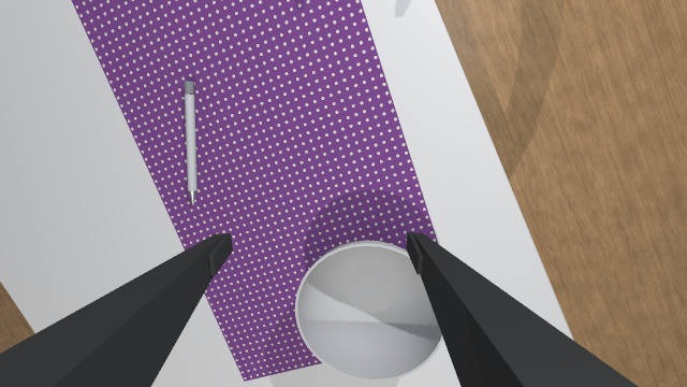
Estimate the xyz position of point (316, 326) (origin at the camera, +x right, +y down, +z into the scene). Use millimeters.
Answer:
(-33, 159, 371)

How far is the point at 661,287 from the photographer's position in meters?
1.143

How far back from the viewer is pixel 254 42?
35.0 centimetres

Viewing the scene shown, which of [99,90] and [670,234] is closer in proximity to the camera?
[99,90]

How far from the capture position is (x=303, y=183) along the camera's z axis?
0.376 m

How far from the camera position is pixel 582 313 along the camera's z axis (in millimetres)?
1196

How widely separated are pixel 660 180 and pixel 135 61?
1526 millimetres

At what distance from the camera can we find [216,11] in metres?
0.348

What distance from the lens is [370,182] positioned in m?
0.366

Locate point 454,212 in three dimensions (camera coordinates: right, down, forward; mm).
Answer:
(130, 22, 362)

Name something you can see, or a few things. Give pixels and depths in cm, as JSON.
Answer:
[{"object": "bowl", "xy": [367, 312], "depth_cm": 39.5}, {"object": "pen", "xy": [190, 139], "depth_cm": 37.1}]

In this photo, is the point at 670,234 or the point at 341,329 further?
the point at 670,234

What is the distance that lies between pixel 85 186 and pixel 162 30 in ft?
0.754

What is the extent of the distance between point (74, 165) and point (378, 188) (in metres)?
0.399

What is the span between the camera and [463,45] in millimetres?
1062

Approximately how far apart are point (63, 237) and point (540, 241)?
135.0 cm

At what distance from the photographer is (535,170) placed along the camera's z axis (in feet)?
3.655

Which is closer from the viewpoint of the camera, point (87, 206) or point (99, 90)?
point (99, 90)
